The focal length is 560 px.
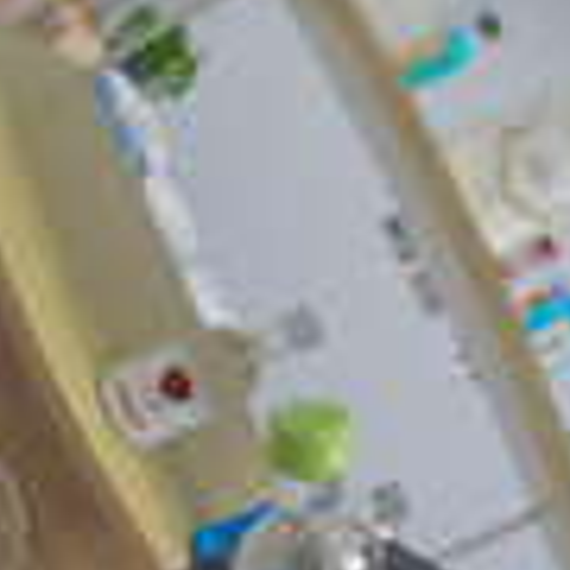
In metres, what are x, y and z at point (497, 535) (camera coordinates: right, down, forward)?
(0.163, 0.195, 0.376)

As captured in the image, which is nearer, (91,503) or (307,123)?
(91,503)

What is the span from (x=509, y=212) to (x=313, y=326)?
0.090 m

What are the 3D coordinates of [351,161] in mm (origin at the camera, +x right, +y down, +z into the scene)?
(242, -451, 1980)

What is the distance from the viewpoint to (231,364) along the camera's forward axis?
21.9 centimetres

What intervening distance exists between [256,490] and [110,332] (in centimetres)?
14.7

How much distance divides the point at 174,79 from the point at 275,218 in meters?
0.759

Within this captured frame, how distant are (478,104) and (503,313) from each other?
1956 millimetres

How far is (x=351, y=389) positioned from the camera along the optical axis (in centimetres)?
204.6

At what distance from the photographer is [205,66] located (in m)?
2.026

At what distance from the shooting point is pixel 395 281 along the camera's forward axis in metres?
1.991

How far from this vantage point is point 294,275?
6.703 feet

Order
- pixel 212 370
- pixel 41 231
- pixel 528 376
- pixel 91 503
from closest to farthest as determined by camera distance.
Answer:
pixel 528 376 < pixel 212 370 < pixel 41 231 < pixel 91 503

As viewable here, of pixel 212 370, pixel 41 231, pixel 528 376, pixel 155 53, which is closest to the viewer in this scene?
pixel 528 376

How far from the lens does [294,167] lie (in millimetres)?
2011

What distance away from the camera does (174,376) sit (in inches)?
8.61

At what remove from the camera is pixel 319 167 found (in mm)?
1998

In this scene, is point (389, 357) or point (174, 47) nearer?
point (174, 47)

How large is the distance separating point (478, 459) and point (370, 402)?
1.617ft

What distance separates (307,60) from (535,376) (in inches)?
78.67

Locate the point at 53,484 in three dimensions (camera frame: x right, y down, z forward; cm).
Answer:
(-18.0, 15.5, 38.4)

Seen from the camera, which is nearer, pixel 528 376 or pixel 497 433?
pixel 528 376

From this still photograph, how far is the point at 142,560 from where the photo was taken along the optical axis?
210 mm
